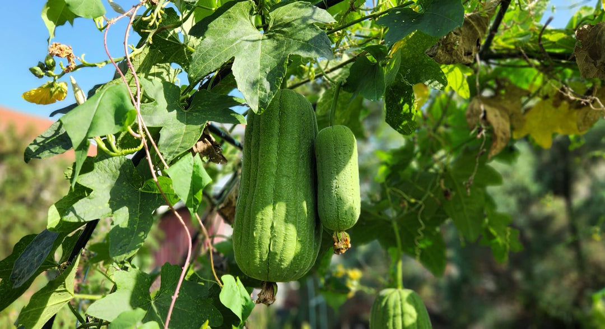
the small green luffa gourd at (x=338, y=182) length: 16.1 centimeters
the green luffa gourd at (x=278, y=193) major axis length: 24.7 centimeters
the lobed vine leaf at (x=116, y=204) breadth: 12.2 centimeters
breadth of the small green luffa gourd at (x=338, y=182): 5.3 centimeters
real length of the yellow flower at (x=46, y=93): 5.8 centimeters
